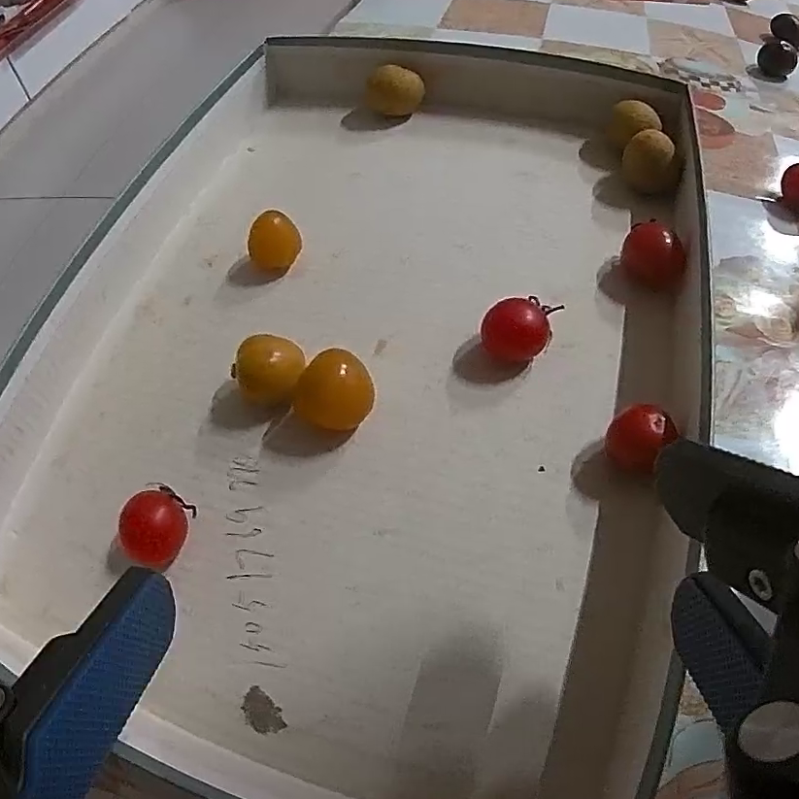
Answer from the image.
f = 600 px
Estimate the camera's range to the white tray located at 443,593. Measure in cm. Number only.
14.9
Work out how far the yellow tomato located at 335,391 is from the camera's viewpoint. Measure in cm. Number only.
16.1
Tell me how wide the yellow tomato located at 335,391 is. Measure in cm. Number only.
2.2
How far do you reckon the yellow tomato located at 335,391 is from the white tray located at 443,593? Measure in cm. Number only.
6.1
